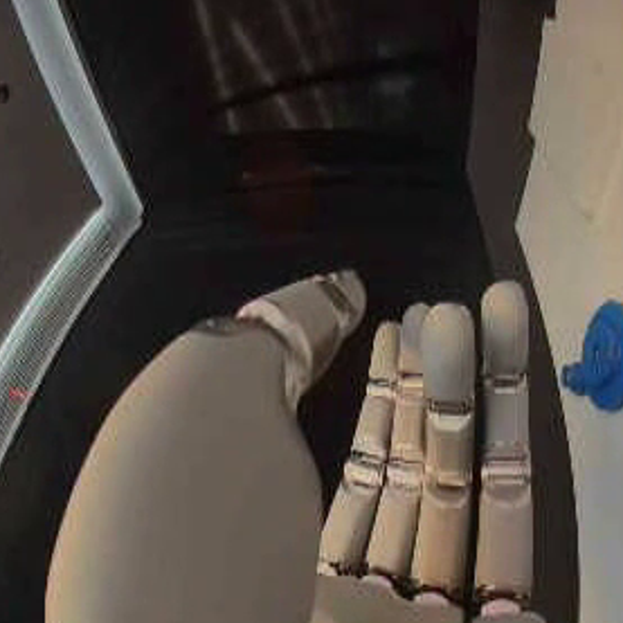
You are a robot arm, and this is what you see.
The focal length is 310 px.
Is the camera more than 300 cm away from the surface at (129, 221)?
no

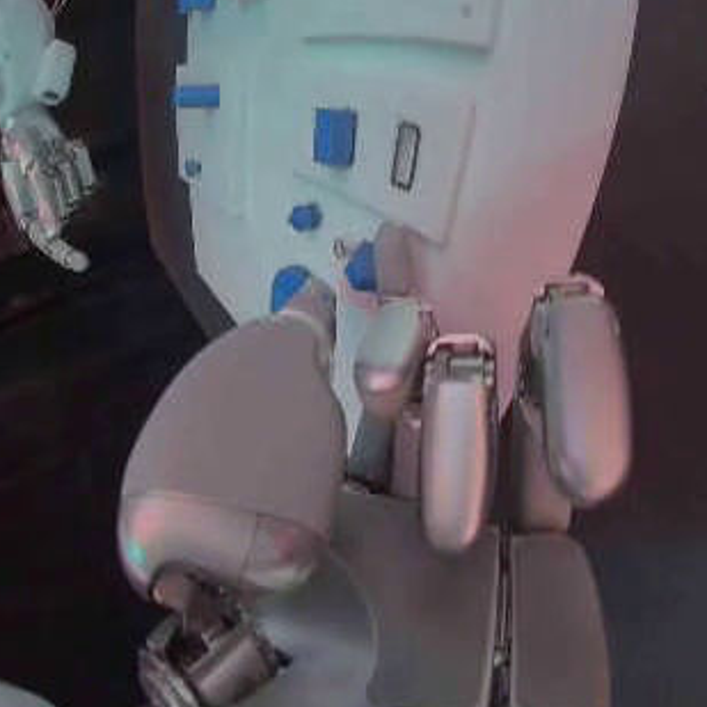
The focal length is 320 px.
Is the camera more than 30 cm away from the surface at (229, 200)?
no

